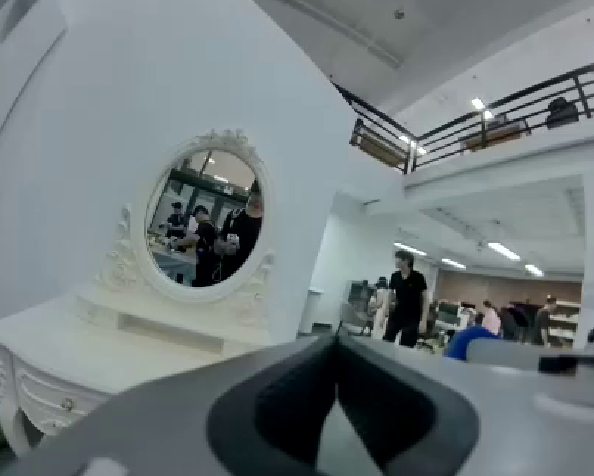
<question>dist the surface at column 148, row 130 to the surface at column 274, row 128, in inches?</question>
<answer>Approx. 23.7 inches</answer>
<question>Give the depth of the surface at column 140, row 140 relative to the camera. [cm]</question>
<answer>Approx. 87.2 centimeters</answer>
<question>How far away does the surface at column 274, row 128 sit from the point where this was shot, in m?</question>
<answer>Approx. 1.062 meters</answer>
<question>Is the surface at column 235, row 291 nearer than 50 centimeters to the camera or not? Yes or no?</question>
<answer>No</answer>
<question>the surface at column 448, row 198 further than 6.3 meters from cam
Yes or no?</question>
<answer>No</answer>
